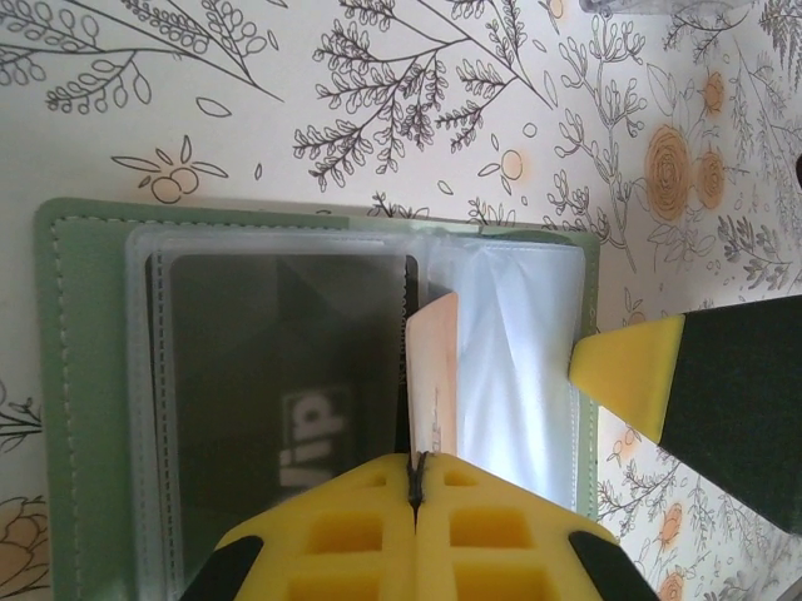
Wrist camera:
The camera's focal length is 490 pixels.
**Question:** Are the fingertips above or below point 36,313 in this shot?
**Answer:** Below

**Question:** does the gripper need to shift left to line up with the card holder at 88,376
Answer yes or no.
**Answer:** Yes

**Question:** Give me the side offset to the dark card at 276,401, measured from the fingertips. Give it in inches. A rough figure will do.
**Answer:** left by 1

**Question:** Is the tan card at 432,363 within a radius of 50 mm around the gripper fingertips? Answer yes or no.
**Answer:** Yes

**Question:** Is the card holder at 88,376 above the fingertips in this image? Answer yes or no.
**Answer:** Yes

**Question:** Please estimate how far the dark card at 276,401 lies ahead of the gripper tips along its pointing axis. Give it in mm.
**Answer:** 16

